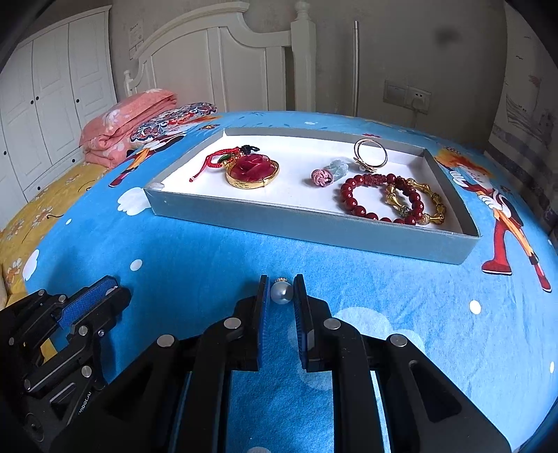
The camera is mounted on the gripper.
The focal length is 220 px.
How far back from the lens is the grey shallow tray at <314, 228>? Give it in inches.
Approximately 5.8 inches
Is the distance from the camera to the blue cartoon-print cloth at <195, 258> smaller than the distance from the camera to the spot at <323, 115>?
Yes
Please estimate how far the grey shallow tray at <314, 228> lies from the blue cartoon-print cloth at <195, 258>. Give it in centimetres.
Approximately 9.0 centimetres
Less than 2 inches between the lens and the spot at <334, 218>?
No
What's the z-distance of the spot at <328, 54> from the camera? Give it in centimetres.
Approximately 59.0 centimetres
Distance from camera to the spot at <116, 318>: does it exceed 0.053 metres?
Yes
